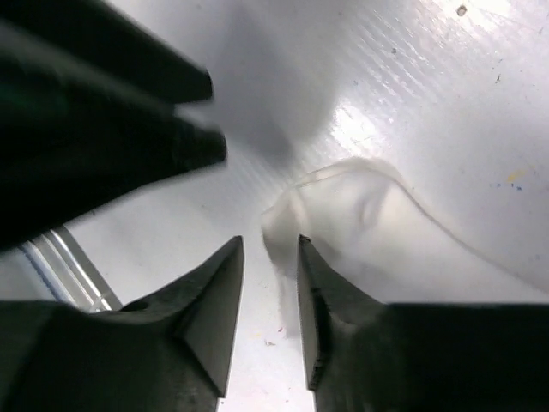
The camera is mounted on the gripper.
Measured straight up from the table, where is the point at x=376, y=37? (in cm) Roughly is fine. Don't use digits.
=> zero centimetres
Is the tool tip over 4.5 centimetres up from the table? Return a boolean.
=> false
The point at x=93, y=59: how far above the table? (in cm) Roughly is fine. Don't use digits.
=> six centimetres
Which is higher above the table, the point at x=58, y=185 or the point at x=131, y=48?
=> the point at x=58, y=185
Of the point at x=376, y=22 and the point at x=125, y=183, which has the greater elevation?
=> the point at x=125, y=183
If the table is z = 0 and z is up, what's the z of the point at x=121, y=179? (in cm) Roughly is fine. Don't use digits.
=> seven centimetres
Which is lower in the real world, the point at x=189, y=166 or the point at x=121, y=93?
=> the point at x=189, y=166
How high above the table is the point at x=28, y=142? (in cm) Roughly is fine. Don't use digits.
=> nine centimetres
